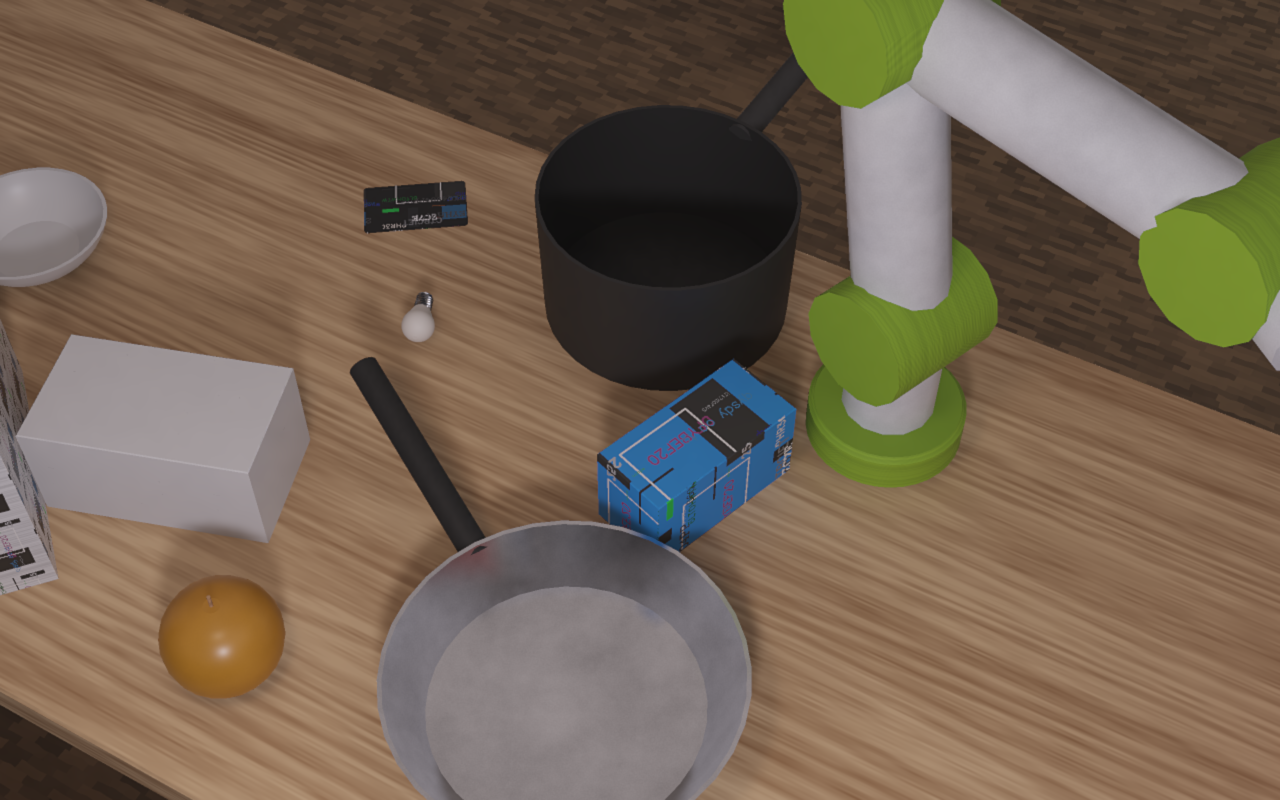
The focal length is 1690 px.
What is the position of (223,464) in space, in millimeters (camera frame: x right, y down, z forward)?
(-281, 44, 1141)

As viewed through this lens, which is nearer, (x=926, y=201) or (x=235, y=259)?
(x=926, y=201)

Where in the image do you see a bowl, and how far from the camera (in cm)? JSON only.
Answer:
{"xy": [47, 224], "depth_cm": 139.9}

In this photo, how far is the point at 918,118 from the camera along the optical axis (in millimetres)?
1032

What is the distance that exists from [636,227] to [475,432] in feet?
0.804

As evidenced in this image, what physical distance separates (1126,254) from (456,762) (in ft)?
5.626

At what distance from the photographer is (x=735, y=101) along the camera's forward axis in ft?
8.958

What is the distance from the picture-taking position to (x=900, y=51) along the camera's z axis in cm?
97.4

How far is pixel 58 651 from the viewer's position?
1144 millimetres

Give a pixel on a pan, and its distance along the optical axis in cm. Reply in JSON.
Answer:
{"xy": [554, 655], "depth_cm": 113.9}

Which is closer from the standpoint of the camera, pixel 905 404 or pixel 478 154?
pixel 905 404

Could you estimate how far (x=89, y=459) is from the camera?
1162 millimetres

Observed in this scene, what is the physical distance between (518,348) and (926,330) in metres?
0.343

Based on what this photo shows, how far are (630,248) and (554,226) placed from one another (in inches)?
2.98

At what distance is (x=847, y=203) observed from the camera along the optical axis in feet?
3.643

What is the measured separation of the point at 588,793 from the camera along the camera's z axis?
107.5cm

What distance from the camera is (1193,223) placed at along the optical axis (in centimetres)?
94.8

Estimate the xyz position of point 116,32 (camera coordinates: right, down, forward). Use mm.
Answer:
(-484, -340, 1565)

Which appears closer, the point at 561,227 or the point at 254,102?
the point at 561,227
